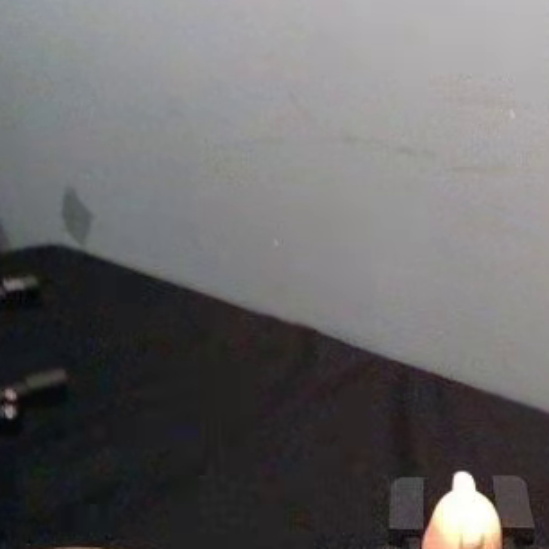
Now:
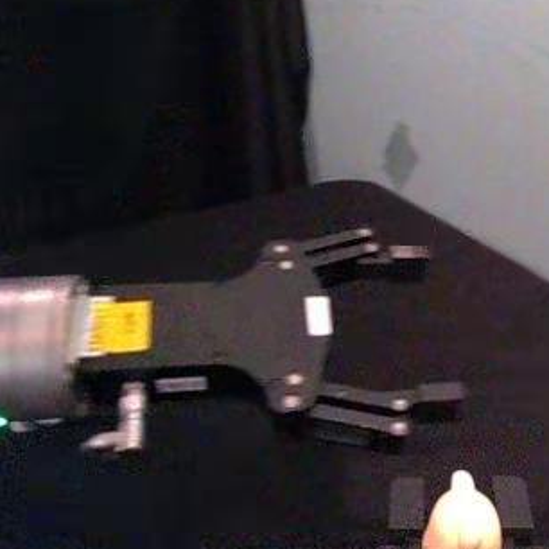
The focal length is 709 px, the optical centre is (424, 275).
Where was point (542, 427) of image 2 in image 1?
[196, 409]
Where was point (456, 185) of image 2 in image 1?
[128, 232]
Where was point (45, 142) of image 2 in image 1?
out of view
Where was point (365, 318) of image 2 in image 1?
[45, 361]
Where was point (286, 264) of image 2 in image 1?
out of view
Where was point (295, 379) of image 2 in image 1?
out of view
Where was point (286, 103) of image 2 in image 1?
out of view
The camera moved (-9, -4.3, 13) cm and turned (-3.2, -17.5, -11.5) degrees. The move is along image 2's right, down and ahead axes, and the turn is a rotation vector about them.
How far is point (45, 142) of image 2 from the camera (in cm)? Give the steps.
Match in image 1: out of view, so can't triangulate
Estimated depth ≈ 79.2 cm
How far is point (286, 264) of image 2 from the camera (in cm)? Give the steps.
Match in image 1: out of view, so can't triangulate
Estimated depth ≈ 30.9 cm
